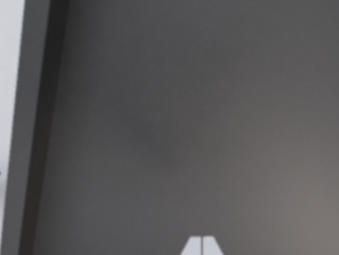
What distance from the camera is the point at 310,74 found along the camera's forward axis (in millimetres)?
105

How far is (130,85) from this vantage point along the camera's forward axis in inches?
4.37

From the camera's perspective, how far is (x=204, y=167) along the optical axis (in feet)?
0.407

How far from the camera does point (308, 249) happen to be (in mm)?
141

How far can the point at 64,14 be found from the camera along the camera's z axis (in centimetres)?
9.9

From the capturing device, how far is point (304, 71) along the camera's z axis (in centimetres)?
10.5

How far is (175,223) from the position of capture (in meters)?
0.137

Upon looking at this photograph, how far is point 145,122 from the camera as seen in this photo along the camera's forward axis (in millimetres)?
117
